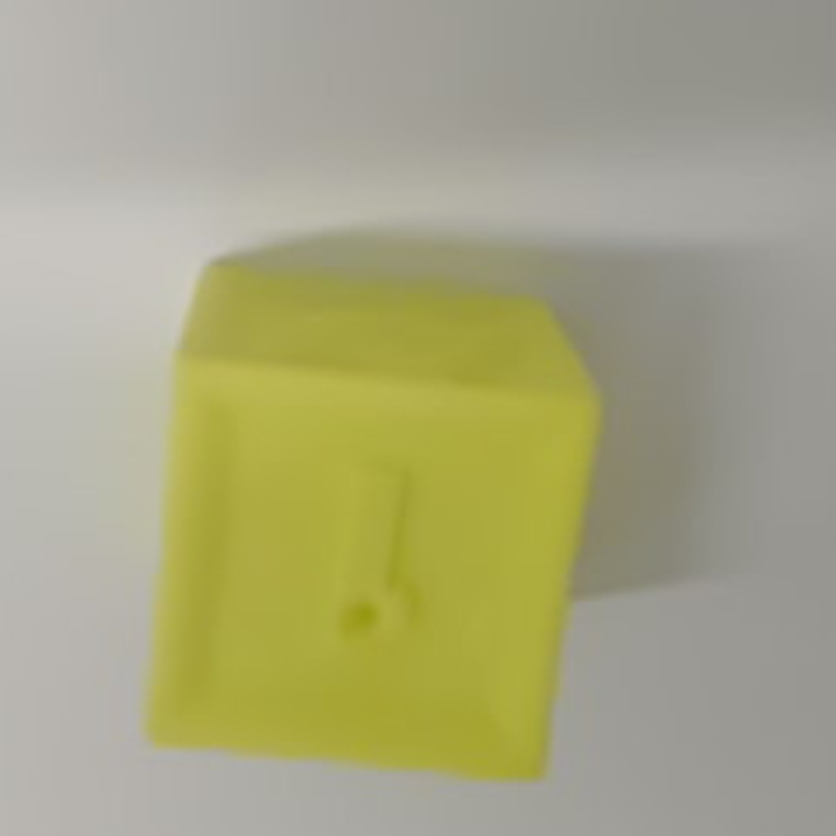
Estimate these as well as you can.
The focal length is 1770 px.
The small yellow cube located at column 379, row 435 is approximately 5.3 centimetres in width.
Seen from the camera, the small yellow cube located at column 379, row 435 lies at a depth of 22.5 centimetres.
